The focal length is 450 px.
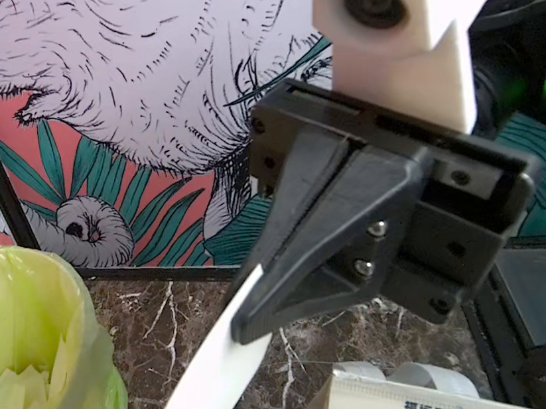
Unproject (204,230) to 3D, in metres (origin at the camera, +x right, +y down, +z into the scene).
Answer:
(-0.126, 0.043, 0.805)

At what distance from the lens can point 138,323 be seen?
706 millimetres

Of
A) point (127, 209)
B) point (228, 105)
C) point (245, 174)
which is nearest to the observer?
point (228, 105)

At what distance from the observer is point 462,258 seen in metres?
0.20

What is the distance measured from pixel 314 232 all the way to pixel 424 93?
0.06 m

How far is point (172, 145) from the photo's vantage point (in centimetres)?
70.7

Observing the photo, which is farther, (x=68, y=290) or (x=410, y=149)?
(x=68, y=290)

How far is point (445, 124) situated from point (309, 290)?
0.07m

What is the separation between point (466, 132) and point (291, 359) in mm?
512

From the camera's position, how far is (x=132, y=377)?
62.9cm

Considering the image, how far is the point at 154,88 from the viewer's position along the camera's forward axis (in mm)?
650

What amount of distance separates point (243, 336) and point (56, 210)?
752 mm

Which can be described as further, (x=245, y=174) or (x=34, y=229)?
(x=34, y=229)

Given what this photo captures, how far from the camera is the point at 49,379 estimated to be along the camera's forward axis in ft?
1.53

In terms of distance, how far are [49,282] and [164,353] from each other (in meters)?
0.30

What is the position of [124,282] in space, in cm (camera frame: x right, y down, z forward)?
(-26.6, 13.4, 77.6)

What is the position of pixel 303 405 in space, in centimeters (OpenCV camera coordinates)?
(2.9, 23.3, 60.1)

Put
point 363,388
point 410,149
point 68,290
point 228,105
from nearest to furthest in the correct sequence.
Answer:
point 410,149
point 363,388
point 68,290
point 228,105

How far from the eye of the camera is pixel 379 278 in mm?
204

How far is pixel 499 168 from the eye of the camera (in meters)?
0.19

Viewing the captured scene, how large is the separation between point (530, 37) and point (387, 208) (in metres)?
0.13

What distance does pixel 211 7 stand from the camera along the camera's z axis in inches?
23.02

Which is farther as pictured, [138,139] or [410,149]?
[138,139]
